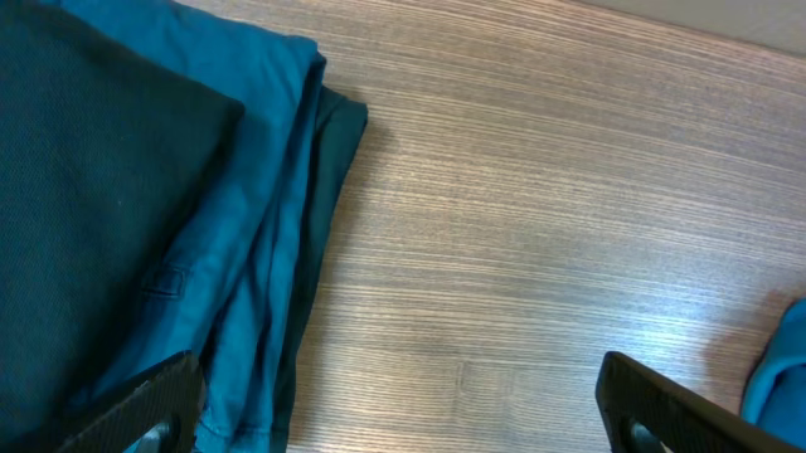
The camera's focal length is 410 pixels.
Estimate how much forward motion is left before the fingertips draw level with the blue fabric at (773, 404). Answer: 14.0 centimeters.
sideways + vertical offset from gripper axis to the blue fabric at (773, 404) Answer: Right 27.2 centimeters, down 17.5 centimeters.
